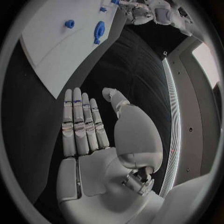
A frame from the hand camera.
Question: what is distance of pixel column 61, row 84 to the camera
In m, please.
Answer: 0.148m.

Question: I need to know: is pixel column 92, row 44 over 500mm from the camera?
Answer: Nope.

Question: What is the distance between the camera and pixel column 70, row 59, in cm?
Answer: 13.6cm.

